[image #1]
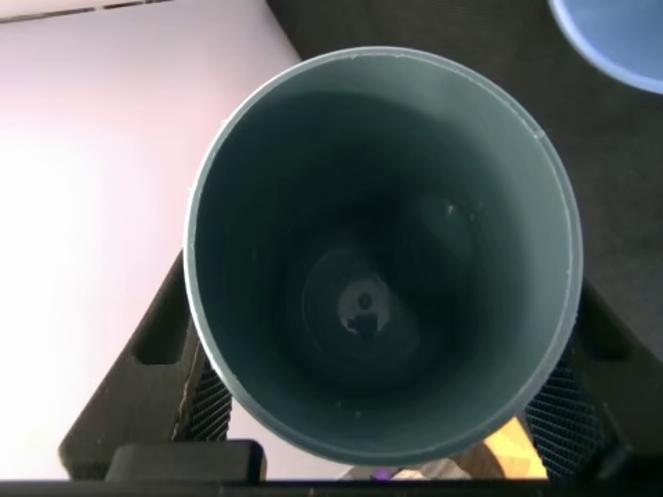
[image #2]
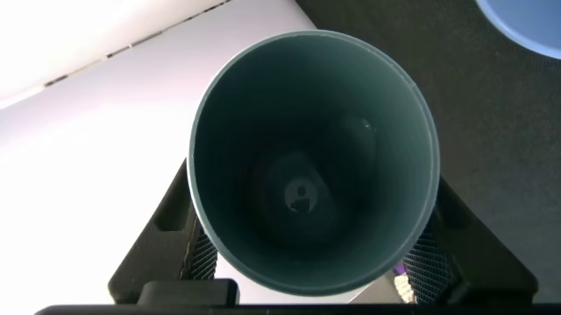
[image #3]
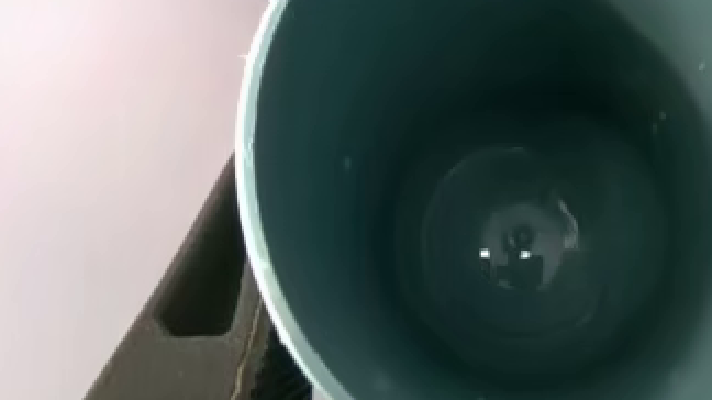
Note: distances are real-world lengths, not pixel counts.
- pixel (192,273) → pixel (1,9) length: 408 mm
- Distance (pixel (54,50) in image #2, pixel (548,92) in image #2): 502 mm
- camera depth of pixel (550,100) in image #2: 190 mm
